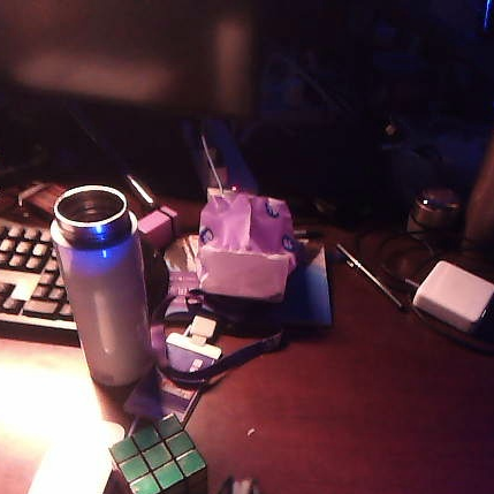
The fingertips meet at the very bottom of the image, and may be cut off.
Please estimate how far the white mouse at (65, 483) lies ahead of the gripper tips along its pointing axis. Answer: 231 mm.
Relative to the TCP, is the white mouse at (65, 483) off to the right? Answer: No.
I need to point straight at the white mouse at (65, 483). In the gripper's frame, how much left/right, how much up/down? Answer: 179 mm left, 279 mm down.
